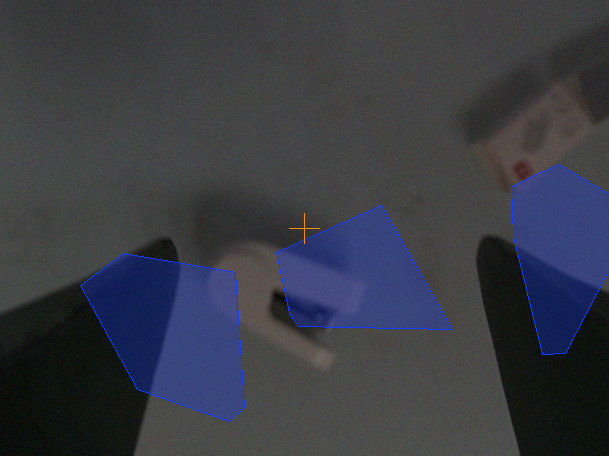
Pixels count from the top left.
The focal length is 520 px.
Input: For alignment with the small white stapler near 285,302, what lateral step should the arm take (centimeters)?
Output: 2 centimeters to the left
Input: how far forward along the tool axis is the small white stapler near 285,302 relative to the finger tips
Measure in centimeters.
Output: 2 centimeters
